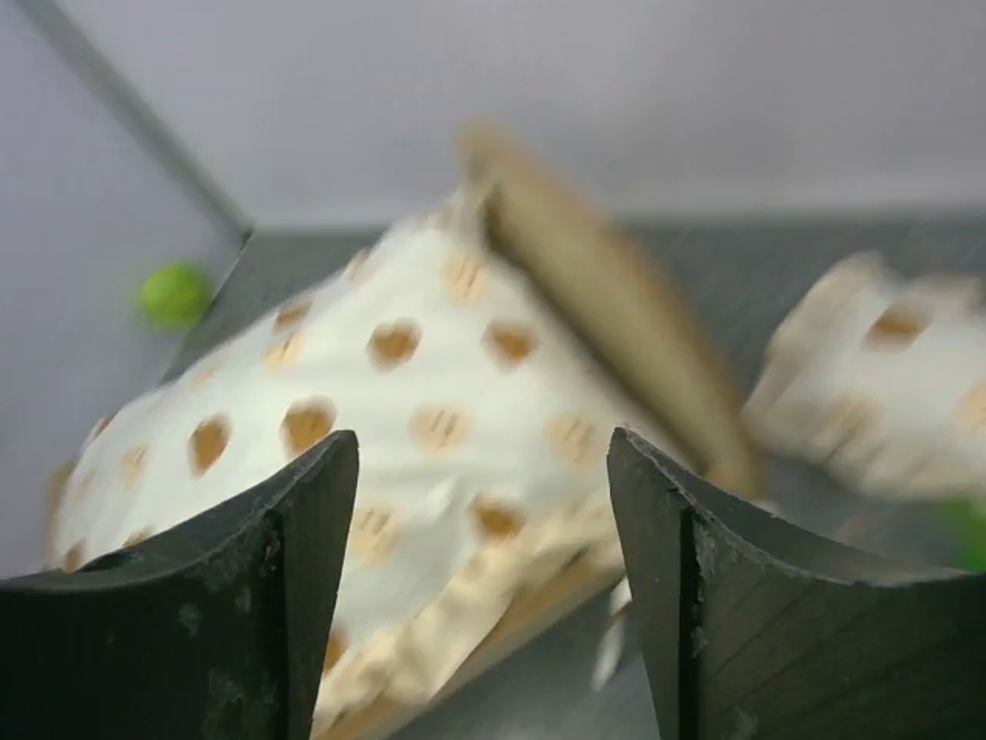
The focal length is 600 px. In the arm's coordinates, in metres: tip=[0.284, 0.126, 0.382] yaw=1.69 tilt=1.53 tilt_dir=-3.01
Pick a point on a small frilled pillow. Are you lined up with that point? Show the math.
Small frilled pillow: pixel (871, 389)
Where the gripper would land, going straight down: (655, 686)
Offset right in the image ≈ 0.196 m
Offset up in the image ≈ 0.176 m
Image right, in the arm's axes = (cos(yaw), sin(yaw)) = (cos(1.69), sin(1.69)) = (-0.119, 0.993)
Image up, in the arm's axes = (-sin(yaw), cos(yaw)) = (-0.993, -0.119)
Move = offset right × image right + offset up × image up = 0.196 × (-0.119, 0.993) + 0.176 × (-0.993, -0.119) = (-0.198, 0.174) m
Target = tip + move = (0.284, 0.126) + (-0.198, 0.174) = (0.086, 0.300) m
Distance to move = √((-0.198)² + 0.174²) = 0.264 m
Lined up (within 0.02 m)? 0.264 ≥ 0.02, so no
